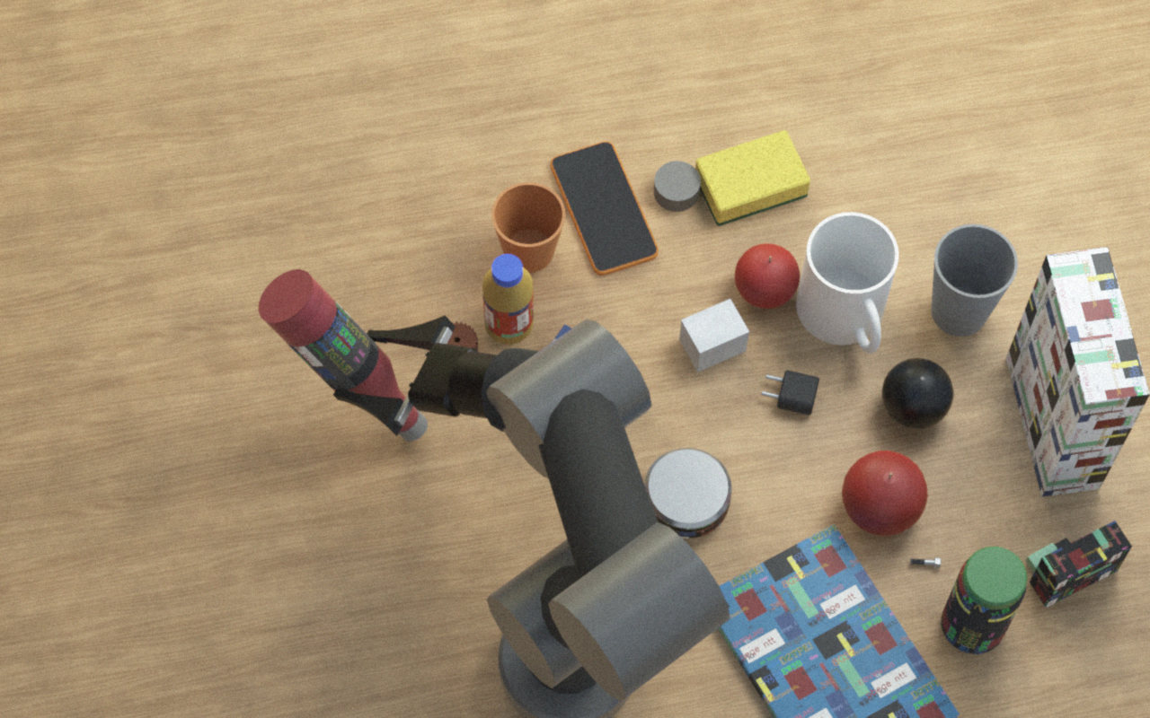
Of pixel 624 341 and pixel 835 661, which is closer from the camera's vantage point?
pixel 835 661

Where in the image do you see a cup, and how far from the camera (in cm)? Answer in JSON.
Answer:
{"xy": [529, 223], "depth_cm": 251.0}

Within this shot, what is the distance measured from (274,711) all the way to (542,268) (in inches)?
20.97

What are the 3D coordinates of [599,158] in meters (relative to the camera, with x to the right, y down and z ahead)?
(0.026, -0.210, 2.549)

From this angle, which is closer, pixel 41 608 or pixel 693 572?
pixel 693 572

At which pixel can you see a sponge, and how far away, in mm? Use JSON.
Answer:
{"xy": [752, 178], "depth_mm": 2510}

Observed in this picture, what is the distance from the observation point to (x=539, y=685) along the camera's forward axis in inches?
89.47

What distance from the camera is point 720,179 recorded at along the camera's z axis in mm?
2510

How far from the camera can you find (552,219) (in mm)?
2483

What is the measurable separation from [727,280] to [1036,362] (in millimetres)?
335

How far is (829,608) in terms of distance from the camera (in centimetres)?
233.2

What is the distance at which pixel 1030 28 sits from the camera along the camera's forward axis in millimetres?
2634

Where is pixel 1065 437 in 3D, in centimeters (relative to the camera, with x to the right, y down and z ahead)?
(45.9, 7.3, 228.0)

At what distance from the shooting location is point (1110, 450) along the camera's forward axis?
2.313 metres

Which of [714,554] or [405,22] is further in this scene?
[405,22]

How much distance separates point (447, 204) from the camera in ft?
8.311

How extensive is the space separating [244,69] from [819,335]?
2.224ft

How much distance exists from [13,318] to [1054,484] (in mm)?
1051

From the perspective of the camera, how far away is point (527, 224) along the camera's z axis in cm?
251.1
